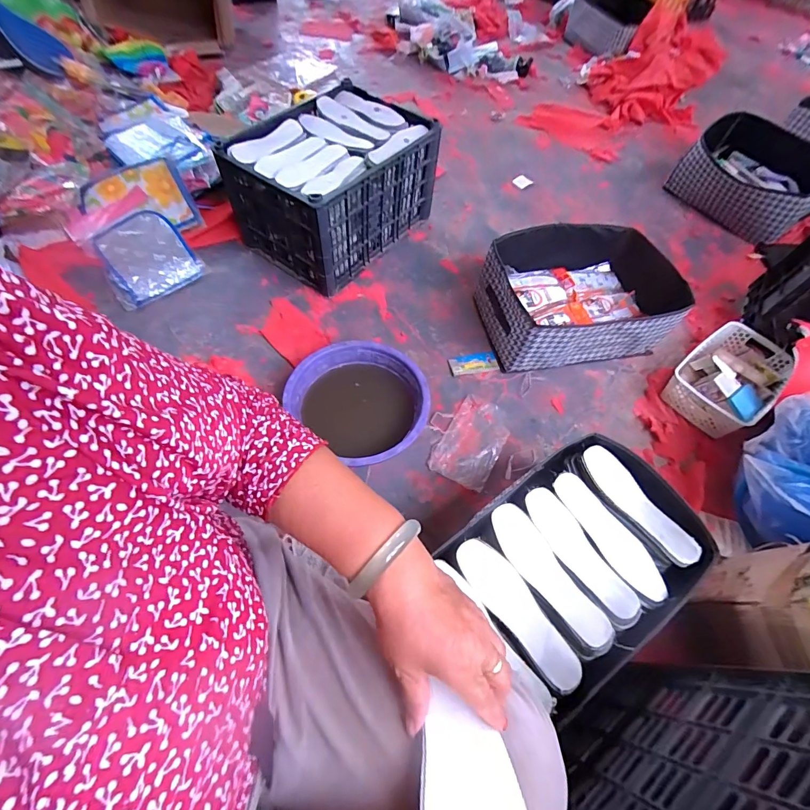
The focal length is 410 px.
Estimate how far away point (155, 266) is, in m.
1.162
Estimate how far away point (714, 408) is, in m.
0.965
